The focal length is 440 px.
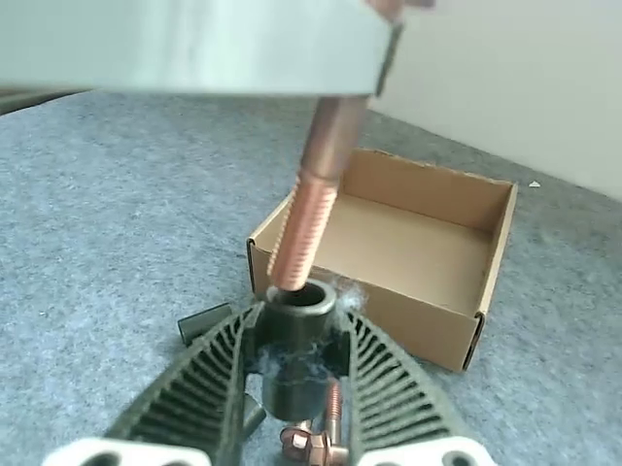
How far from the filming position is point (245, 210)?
400 millimetres

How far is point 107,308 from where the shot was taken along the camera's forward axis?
1.003 ft

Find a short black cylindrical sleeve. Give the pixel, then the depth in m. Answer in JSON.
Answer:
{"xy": [293, 383], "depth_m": 0.112}

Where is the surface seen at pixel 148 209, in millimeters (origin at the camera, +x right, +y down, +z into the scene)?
(-159, -22, 399)

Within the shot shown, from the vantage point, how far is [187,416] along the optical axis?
0.083 m

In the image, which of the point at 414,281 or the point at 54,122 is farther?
the point at 54,122

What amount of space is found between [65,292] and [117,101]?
360mm

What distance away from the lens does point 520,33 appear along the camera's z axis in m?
0.416

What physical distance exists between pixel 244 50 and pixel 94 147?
50.0 cm

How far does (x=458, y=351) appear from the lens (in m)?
0.257

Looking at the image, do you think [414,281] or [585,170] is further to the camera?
[585,170]

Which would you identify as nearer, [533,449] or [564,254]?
[533,449]

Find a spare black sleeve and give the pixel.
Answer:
(205, 323)

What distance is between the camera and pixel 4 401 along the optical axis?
250 millimetres

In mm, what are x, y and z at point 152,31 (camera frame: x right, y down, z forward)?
(-19, -23, 50)

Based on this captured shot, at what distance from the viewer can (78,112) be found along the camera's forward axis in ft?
1.837

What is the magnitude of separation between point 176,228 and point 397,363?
1.035ft

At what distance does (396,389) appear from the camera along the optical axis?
91 mm

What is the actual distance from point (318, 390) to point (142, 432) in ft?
0.162
